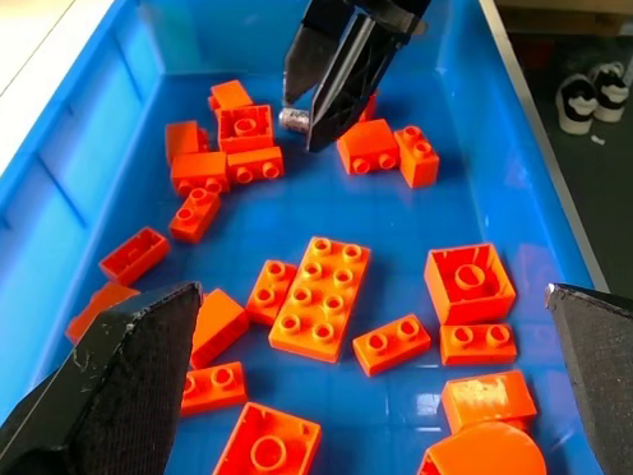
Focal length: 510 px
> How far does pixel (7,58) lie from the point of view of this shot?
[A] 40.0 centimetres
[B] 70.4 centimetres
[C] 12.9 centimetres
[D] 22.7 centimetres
A
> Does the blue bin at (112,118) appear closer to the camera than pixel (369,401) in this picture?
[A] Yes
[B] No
B
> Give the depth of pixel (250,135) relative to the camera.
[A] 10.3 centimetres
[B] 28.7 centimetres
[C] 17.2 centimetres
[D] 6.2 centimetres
B
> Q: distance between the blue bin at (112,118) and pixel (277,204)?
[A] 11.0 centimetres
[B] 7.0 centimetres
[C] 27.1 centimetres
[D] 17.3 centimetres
A
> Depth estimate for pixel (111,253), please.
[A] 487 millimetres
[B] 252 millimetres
B
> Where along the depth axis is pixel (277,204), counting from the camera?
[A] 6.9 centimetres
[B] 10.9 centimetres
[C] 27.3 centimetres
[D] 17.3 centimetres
C
